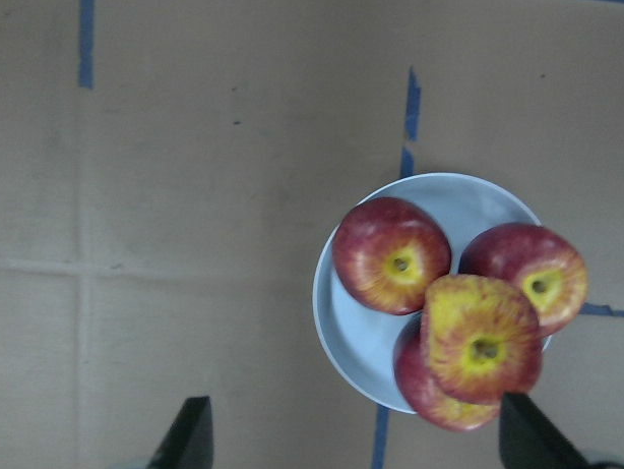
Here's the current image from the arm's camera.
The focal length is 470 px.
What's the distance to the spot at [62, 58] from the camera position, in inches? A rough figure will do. About 13 in.
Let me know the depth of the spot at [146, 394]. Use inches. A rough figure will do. About 14 in.
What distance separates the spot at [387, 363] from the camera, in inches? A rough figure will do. About 14 in.
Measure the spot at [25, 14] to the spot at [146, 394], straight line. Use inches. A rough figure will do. About 11 in.
